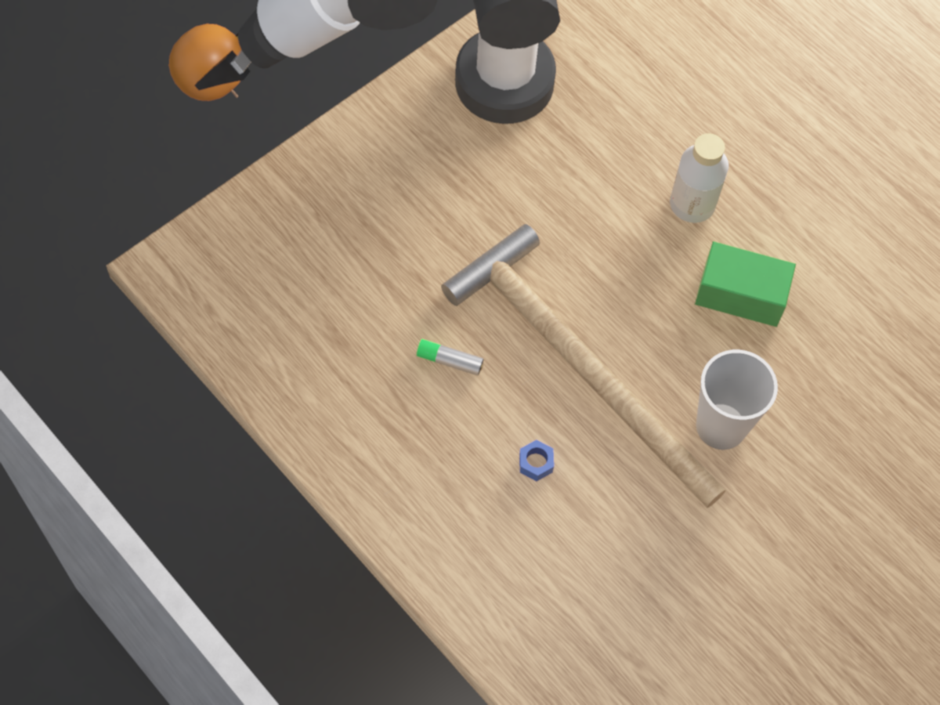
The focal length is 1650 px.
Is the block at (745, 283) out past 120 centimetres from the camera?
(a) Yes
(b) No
a
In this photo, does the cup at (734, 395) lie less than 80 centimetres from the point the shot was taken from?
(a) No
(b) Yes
a
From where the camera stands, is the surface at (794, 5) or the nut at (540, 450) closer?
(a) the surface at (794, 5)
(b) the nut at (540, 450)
b
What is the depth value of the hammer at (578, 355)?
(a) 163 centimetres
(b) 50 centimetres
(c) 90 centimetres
a
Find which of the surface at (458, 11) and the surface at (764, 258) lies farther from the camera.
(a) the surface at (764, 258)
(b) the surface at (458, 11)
b
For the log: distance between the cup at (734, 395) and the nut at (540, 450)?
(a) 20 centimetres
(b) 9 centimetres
a
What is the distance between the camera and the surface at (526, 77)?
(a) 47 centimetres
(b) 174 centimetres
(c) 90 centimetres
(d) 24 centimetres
b
